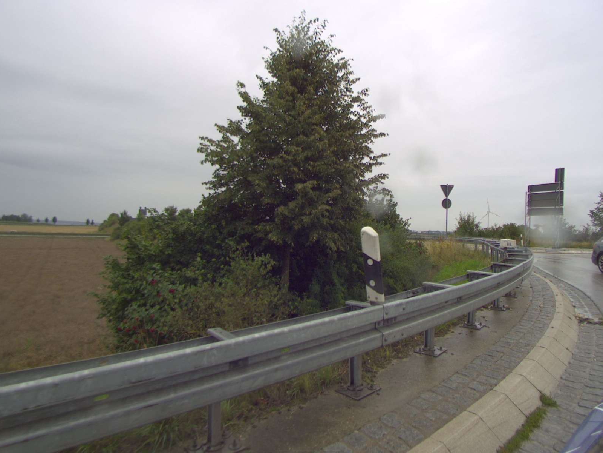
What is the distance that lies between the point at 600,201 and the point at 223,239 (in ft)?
133

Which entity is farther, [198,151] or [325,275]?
[325,275]

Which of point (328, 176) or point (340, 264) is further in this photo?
point (340, 264)

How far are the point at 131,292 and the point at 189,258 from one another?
169 cm

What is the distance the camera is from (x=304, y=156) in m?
8.38

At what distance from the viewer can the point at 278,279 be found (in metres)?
8.06

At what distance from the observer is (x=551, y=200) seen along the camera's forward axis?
25.4 meters

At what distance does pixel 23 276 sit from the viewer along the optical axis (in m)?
58.9

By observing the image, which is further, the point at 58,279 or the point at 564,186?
the point at 58,279

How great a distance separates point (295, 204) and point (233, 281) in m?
1.99

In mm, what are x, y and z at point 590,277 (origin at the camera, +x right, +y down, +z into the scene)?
(7980, 1341, 10222)

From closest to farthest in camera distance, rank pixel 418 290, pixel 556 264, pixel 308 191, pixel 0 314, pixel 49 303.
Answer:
pixel 308 191
pixel 418 290
pixel 556 264
pixel 0 314
pixel 49 303

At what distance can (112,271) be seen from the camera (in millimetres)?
8879

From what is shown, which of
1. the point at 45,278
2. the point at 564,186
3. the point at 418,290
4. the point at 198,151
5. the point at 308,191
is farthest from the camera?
the point at 45,278

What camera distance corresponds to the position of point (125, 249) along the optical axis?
916cm

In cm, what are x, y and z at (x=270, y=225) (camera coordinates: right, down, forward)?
(-66, -2, 799)

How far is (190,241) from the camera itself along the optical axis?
404 inches

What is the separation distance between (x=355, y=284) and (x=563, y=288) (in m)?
4.83

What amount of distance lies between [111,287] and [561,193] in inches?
1065

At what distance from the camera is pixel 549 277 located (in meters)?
10.3

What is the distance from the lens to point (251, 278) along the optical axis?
29.4ft

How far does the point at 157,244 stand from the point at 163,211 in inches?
77.9

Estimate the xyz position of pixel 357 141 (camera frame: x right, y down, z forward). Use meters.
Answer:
(1.35, -1.98, 9.03)
